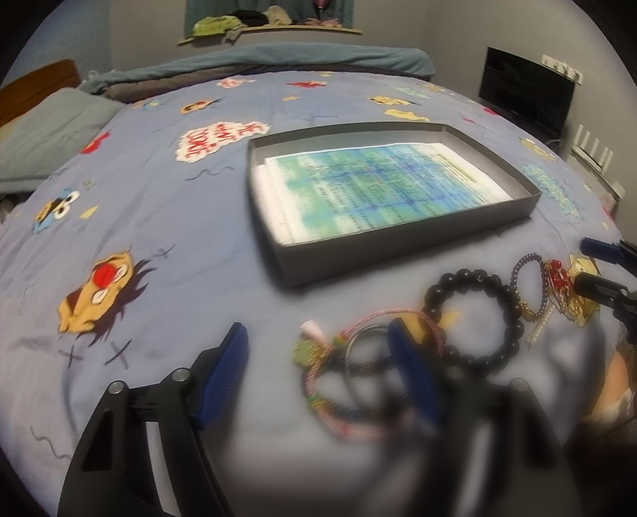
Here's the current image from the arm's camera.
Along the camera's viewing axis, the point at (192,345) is 4.7 inches out.
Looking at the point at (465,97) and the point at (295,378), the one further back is the point at (465,97).
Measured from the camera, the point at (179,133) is 13.8 inches away.
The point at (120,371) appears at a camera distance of 4.0 inches.
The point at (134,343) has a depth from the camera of 4.5 inches.
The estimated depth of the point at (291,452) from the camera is 3.7 inches.
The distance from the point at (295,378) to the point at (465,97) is 47.8 inches.
